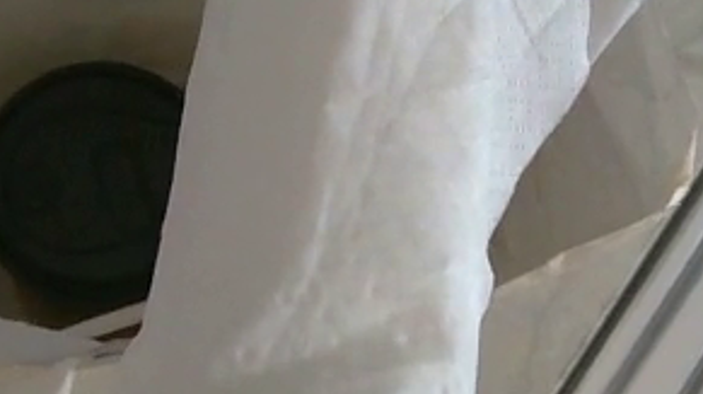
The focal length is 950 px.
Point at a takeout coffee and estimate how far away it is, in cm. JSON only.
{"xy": [78, 172], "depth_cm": 32.5}
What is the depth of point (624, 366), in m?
0.452
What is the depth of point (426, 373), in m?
0.064
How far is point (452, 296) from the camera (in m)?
0.068
